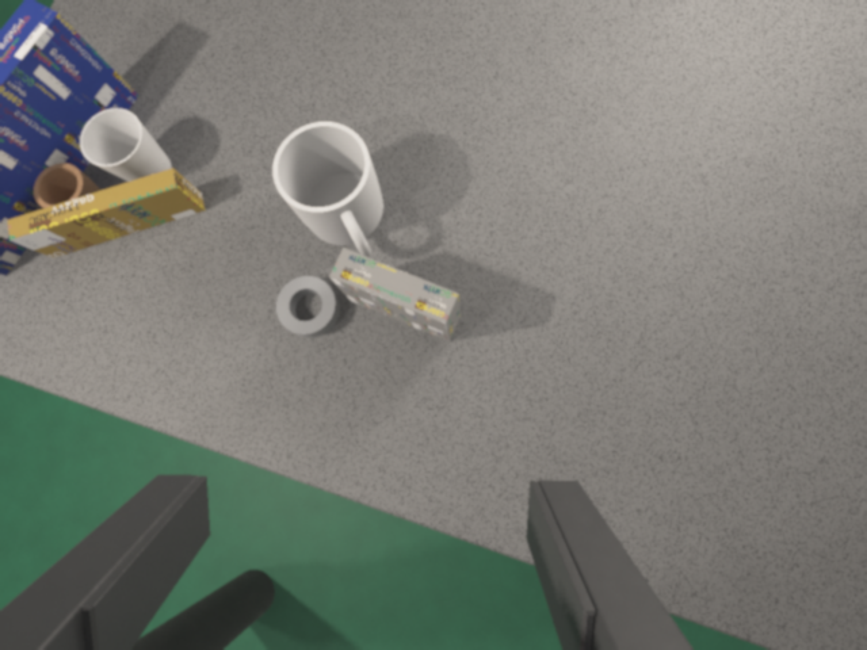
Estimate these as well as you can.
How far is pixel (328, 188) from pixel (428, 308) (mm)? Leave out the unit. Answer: 198
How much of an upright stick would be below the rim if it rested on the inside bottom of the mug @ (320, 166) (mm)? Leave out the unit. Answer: 81
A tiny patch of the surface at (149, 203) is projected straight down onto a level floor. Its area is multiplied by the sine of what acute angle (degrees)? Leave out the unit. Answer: 1
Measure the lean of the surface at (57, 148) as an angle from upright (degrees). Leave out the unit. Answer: 0
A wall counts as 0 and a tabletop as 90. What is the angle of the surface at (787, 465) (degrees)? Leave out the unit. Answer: 90
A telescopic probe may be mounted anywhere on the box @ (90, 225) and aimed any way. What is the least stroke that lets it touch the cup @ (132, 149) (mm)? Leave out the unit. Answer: 15
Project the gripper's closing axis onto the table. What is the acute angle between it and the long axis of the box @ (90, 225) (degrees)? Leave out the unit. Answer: 18
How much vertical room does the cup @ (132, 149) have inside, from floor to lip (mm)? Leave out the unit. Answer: 55
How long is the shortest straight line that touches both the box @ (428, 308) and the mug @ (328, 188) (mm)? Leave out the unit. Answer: 9
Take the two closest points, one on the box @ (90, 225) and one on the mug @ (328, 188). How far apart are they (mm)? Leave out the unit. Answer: 104
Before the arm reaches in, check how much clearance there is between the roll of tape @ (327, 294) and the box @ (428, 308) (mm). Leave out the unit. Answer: 11
